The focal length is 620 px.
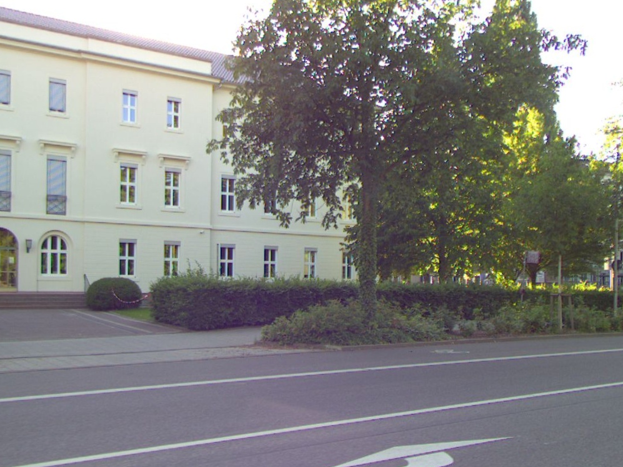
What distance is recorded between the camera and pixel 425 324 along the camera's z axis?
58.5 ft

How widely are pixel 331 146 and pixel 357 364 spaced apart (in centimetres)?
680

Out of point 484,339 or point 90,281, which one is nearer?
point 484,339

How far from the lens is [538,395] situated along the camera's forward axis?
8.26 meters

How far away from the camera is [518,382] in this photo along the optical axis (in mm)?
9411

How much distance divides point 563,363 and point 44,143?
91.1 feet

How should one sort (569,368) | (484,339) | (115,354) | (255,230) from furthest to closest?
(255,230) > (484,339) > (115,354) > (569,368)

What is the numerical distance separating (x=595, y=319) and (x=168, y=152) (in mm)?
23092

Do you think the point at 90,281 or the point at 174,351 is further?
the point at 90,281

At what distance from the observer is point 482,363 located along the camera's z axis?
11661 millimetres

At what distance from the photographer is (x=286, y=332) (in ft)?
52.4

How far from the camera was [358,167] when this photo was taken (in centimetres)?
1734

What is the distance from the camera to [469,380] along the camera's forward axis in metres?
9.56

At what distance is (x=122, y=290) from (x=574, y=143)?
25.6 metres

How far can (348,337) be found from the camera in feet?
51.5

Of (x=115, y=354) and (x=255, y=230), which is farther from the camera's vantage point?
(x=255, y=230)

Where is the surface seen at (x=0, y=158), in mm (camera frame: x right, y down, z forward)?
(-15775, -3690, 30072)

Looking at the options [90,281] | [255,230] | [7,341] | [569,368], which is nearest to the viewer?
[569,368]

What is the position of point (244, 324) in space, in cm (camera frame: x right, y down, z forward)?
(-223, 289, 1993)

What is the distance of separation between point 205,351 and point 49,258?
21736 millimetres

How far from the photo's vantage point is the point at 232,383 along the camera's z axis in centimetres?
889

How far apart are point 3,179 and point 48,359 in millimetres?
21891

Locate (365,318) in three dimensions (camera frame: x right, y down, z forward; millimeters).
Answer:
(1402, 2182, 16439)
